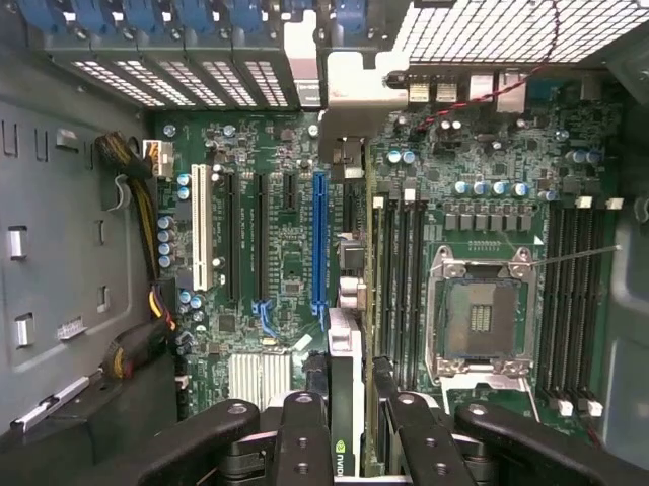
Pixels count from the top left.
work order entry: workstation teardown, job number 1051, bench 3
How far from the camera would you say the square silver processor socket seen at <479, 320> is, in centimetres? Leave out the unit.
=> 28.5
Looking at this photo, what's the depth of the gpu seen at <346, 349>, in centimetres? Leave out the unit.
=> 13.6
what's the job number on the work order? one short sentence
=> the job number is 1051.
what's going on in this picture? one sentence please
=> a black gripper is reaching into an open computer case, holding a card over a green circuit board with slots and a square metal socket.
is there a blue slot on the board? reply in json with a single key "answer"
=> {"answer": "yes"}
